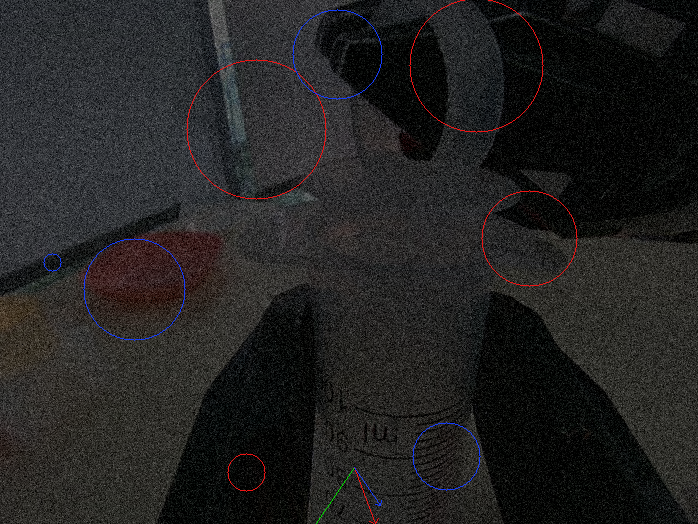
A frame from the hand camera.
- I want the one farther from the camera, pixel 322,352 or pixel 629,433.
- Pixel 322,352
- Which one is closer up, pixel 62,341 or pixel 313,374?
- Pixel 313,374
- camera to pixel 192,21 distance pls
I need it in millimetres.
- 820 mm
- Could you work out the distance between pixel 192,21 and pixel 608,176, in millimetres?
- 932 mm
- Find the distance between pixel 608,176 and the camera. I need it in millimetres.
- 91 mm
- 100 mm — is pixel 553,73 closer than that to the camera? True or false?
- True
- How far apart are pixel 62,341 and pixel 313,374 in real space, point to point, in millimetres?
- 294 mm
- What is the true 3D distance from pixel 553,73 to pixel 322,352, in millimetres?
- 64 mm
